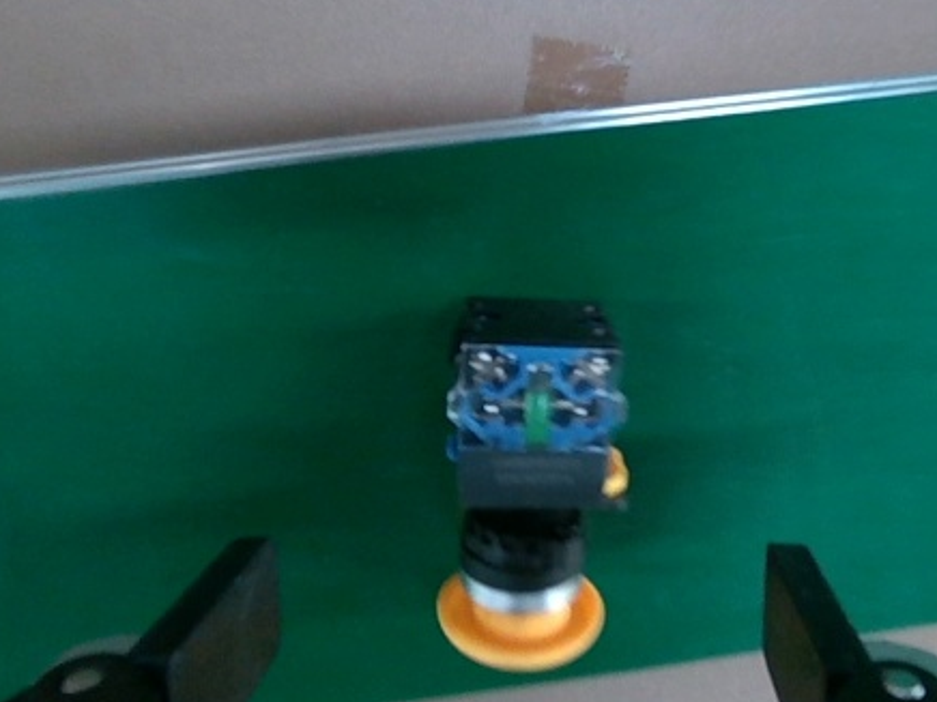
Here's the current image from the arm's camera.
Would pushing the yellow-capped button at (534, 486) to the right, as seen from the camera, move it toward the belt at (923, 303)?
Answer: yes
Sorting detections by x descending, would the belt at (923, 303) come before or after an object sitting exactly at the image centre?
Answer: before
